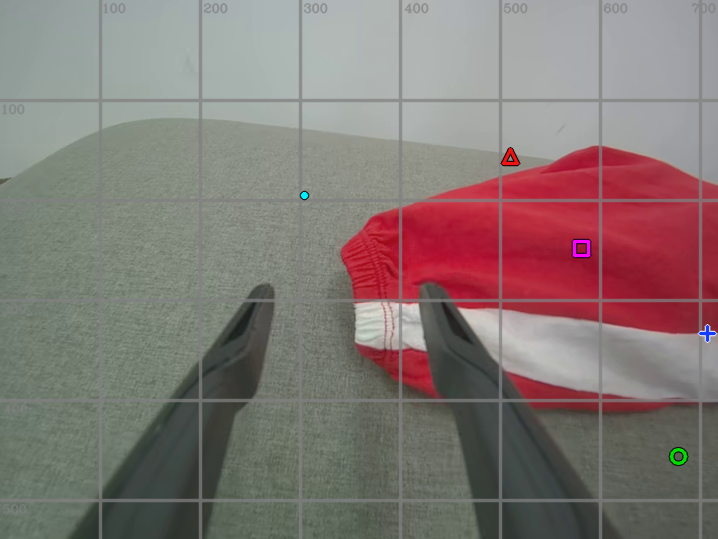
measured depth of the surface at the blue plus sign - 15.7 centimeters
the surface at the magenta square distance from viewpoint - 15.9 centimeters
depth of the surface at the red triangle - 38.6 centimeters
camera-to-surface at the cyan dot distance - 26.2 centimeters
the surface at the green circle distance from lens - 15.2 centimeters
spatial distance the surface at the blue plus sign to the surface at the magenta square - 6.5 centimeters
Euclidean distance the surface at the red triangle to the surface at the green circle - 30.6 centimeters
